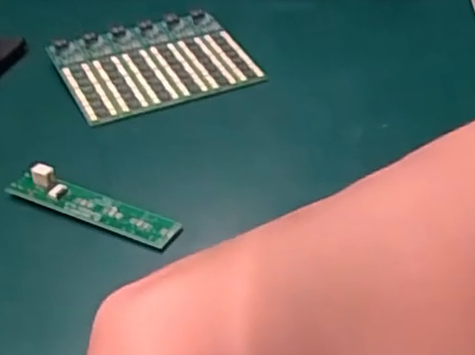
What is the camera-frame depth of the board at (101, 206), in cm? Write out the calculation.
Opposite edges: (20, 176), (177, 235)
Real span parallel to the image plane ≈ 7.3 cm
Span in the image = sqrt((177 - 20)^2 + (235 - 176)^2) = 168 px
Focal length ≈ 680 px
Depth = focal length * real span / span in the image = 680 * 7.3 / 168 = 29.5 cm
